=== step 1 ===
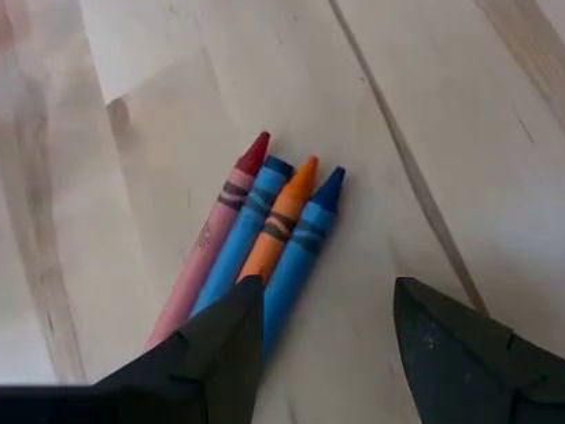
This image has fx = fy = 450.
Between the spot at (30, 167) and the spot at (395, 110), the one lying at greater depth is the spot at (30, 167).
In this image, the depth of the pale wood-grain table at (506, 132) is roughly 10.8 cm.
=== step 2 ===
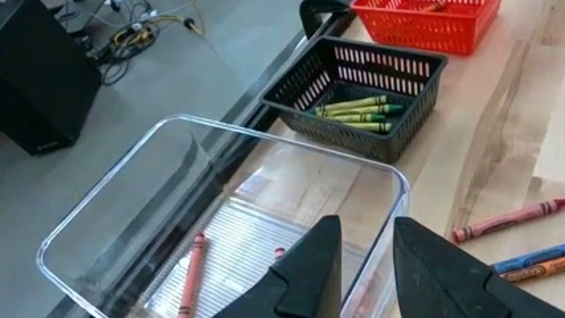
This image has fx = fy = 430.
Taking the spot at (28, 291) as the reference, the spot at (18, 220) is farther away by 32.7 cm.
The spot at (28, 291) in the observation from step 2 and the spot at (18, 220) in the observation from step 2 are 45.5 cm apart.
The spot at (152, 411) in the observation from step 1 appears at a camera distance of 4.0 cm.
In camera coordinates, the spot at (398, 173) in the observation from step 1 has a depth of 11.6 cm.
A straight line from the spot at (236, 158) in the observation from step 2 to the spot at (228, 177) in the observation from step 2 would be 2.3 cm long.
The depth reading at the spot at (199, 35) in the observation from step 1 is 15.0 cm.
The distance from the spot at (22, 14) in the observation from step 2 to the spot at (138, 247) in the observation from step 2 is 223.5 cm.
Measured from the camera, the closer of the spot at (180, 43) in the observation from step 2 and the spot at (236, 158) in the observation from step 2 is the spot at (236, 158) in the observation from step 2.
